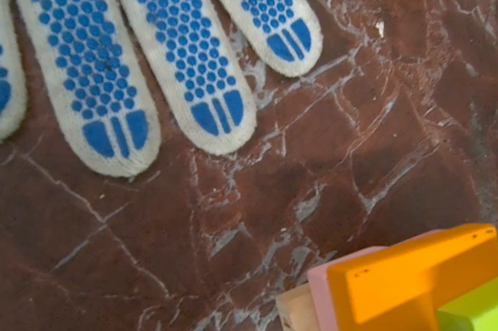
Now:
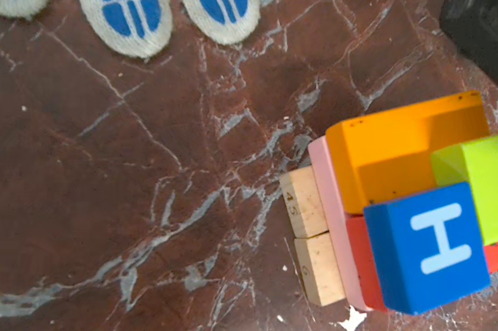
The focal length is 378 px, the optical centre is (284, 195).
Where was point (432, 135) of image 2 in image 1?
[440, 277]
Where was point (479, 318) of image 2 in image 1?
out of view
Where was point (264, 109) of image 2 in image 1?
[260, 221]
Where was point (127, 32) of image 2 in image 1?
[110, 152]
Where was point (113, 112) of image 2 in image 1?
[94, 239]
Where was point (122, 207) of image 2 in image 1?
out of view
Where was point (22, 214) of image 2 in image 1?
out of view
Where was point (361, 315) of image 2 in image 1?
out of view
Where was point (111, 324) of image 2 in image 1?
out of view
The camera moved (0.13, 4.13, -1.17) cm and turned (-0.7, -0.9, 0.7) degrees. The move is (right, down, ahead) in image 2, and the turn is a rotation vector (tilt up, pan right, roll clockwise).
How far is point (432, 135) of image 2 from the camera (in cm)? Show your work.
Same point in image 1: (440, 277)
Lens distortion: small
With the camera's turn undone = (440, 277) rotated by (0.7, 0.9, -0.7) degrees = (448, 271)
Shift in y = 271 - 135 = 136 px
Pixels from centre = 271 - 195 = 76 px
Depth = (focal length * move down - pixels from centre * move ahead) / shift = (378 * 4.13 - 76 * (-1.17)) / 136 = (1561.14 - (-88.92)) / 136 = 1650.06 / 136 = 12.1 cm
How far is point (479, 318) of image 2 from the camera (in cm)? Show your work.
Same point in image 1: out of view, so can't triangulate
Estimated depth ≈ 18.3 cm
